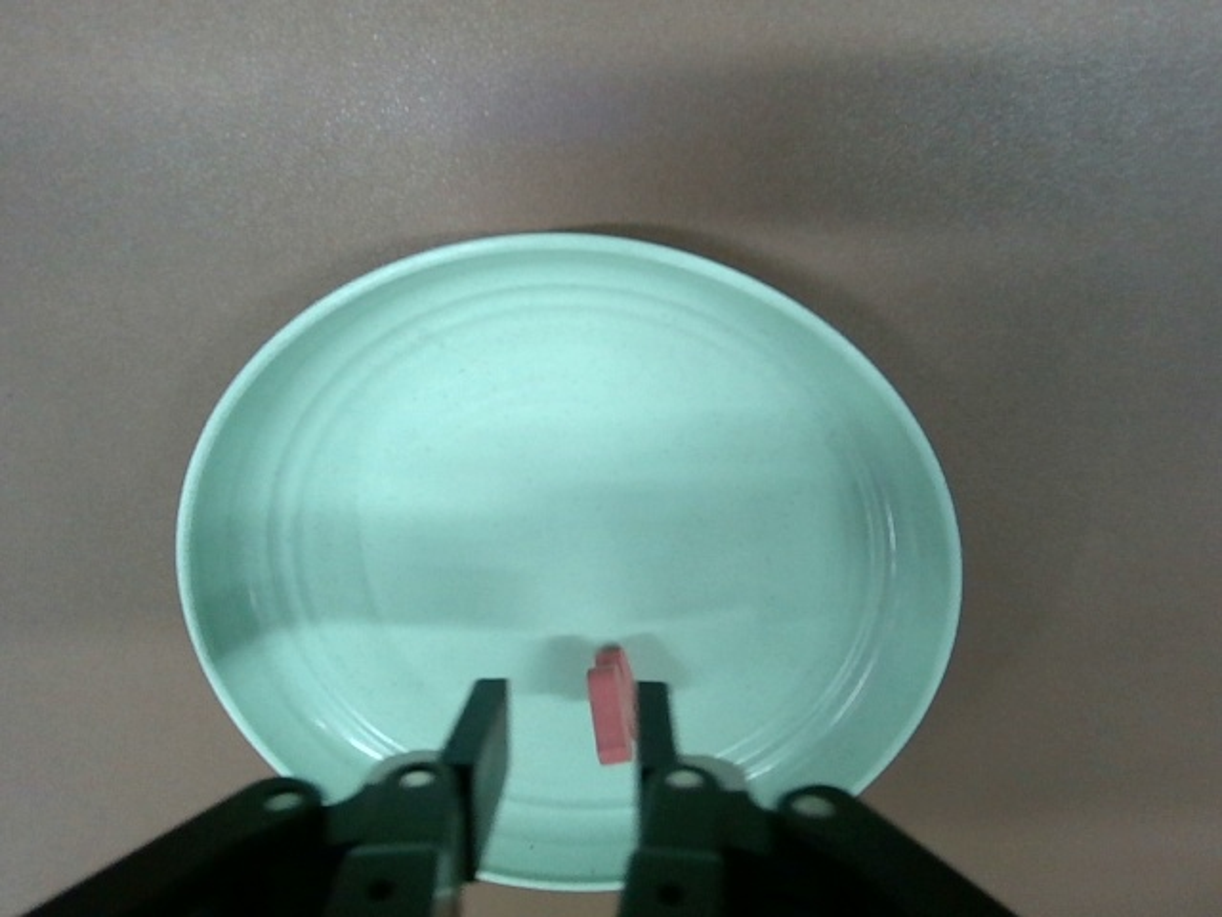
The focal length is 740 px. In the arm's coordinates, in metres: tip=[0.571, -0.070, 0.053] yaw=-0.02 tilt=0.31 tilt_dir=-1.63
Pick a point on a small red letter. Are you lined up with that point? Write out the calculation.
Small red letter: at (611, 703)
Where the gripper would land: (582, 608)
Gap right in the picture ~ 0.008 m
Gap up in the picture ~ -0.016 m
Picture right, in the arm's axes = (cos(yaw), sin(yaw)) = (cos(-0.02), sin(-0.02)) = (1.000, -0.020)
Picture up, in the arm's axes = (-sin(yaw), cos(yaw)) = (0.020, 1.000)
Move = gap right * picture right + gap up * picture up = 0.008 * (1.000, -0.020) + (-0.016) * (0.020, 1.000) = (0.008, -0.016) m
Goal = tip + move = (0.571, -0.070) + (0.008, -0.016) = (0.579, -0.086) m
Length of the move = sqrt(0.008**2 + (-0.016)**2) = 0.018 m
Lined up (within 0.02 m)? 0.018 < 0.02, so yes
